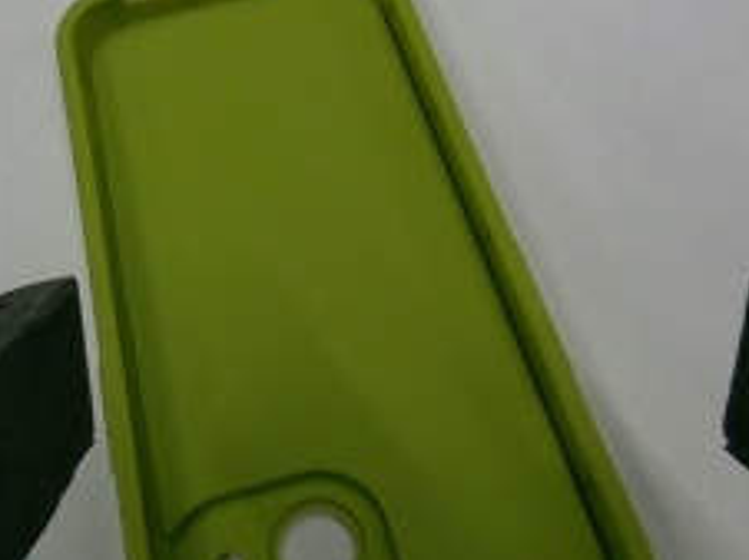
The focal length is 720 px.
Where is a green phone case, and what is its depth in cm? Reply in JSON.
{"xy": [339, 362], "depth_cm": 13.1}
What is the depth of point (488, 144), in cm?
15.3
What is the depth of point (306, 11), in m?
0.17
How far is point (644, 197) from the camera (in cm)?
14.7
